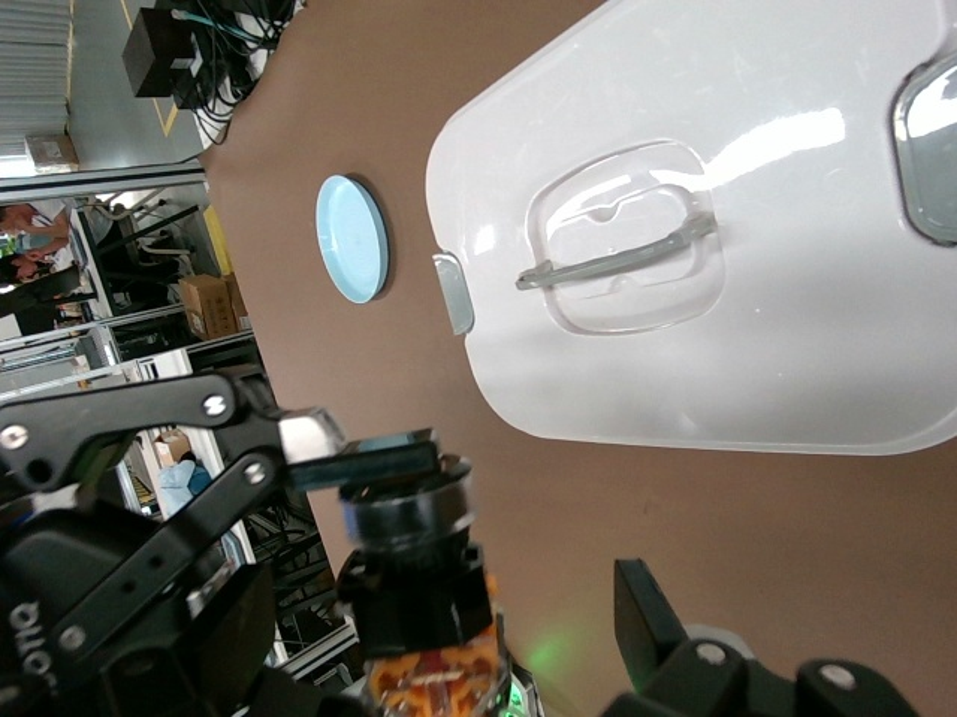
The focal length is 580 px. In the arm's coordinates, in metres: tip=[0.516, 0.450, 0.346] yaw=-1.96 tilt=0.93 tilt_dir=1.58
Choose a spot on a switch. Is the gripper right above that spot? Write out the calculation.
Switch: at (420, 590)
Spot straight below the gripper: (774, 372)
Offset right in the image: about -0.015 m
Offset up in the image: about -0.020 m
Image right, in the arm's axes = (cos(yaw), sin(yaw)) = (cos(-1.96), sin(-1.96)) = (-0.379, -0.925)
Image up, in the arm's axes = (-sin(yaw), cos(yaw)) = (0.925, -0.379)
Move = offset right * image right + offset up * image up = -0.015 * (-0.379, -0.925) + (-0.020) * (0.925, -0.379) = (-0.013, 0.021) m
Target = tip + move = (0.516, 0.450) + (-0.013, 0.021) = (0.503, 0.471) m
Distance to move = sqrt((-0.013)^2 + 0.021^2) = 0.025 m
Lined up (within 0.02 m)? 0.025 >= 0.02, so no
